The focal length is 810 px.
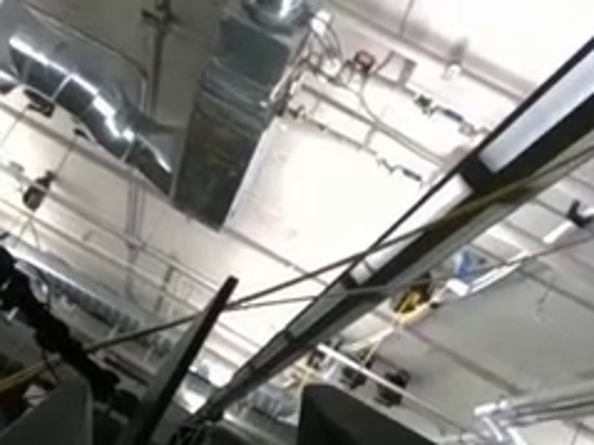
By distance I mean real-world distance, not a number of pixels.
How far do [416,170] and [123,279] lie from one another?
2.51 meters

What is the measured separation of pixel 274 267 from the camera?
452.4 centimetres

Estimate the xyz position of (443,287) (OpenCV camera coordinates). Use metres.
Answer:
(0.638, 0.300, 3.852)

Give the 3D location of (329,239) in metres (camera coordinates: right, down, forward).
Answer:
(0.133, 0.087, 3.952)

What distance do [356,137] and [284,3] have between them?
0.91 meters

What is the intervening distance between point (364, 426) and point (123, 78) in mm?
3512

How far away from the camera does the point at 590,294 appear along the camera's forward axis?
359.0 cm

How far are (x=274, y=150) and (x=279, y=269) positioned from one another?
1127mm

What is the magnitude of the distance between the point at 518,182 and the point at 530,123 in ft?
0.66

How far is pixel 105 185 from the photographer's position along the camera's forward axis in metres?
4.55

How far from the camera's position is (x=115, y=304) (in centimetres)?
524.7

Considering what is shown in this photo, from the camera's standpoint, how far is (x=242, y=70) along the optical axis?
8.958 ft

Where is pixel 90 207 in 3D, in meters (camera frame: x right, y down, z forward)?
(-1.263, -0.096, 4.813)

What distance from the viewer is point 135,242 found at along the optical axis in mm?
4869

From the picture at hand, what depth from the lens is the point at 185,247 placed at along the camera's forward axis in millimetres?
4743

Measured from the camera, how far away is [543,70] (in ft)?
8.82

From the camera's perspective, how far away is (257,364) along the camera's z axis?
4.19 metres

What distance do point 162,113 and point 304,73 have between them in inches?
34.43
